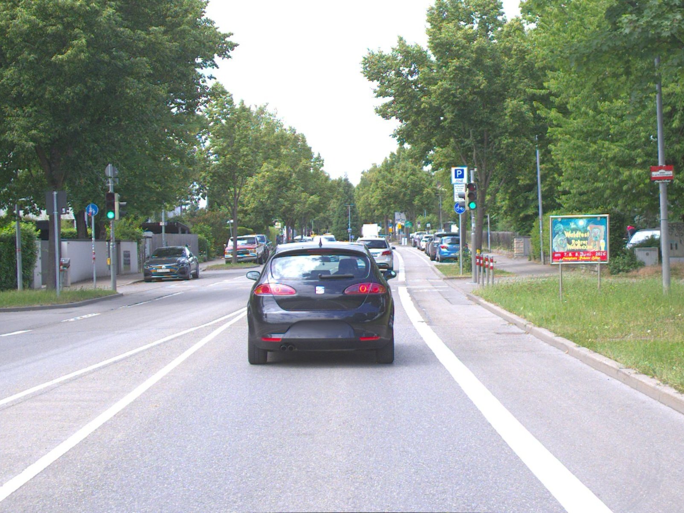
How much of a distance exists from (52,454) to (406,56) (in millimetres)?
45334

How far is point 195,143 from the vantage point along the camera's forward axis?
2715 inches

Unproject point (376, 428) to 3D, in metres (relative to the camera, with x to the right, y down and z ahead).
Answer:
(0.26, 1.32, 11.30)

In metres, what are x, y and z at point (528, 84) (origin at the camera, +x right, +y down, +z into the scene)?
(6.88, -6.32, 54.08)

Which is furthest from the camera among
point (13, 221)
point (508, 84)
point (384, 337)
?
point (508, 84)

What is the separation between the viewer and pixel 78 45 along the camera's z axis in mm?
36299

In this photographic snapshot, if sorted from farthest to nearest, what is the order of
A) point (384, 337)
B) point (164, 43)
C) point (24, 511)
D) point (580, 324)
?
point (164, 43)
point (580, 324)
point (384, 337)
point (24, 511)

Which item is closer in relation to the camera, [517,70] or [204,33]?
[204,33]

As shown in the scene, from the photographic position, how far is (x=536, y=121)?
51.7m

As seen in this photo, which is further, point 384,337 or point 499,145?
point 499,145

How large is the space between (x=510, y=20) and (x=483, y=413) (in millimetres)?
43344

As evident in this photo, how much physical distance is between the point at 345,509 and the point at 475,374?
7.84 metres

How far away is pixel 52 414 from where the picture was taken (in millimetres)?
12212

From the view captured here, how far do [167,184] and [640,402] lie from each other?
177ft

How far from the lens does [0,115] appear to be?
38.5 m

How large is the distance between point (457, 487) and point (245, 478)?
4.42ft

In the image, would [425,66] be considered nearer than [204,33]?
No

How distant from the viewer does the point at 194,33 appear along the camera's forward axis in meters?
38.1

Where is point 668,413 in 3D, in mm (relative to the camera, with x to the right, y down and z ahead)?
(2821, 1345, 12620)

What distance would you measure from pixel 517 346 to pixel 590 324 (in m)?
2.52

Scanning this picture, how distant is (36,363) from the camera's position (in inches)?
702

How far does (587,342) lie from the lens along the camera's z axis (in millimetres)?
19163

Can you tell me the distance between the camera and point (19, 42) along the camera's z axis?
35557 millimetres
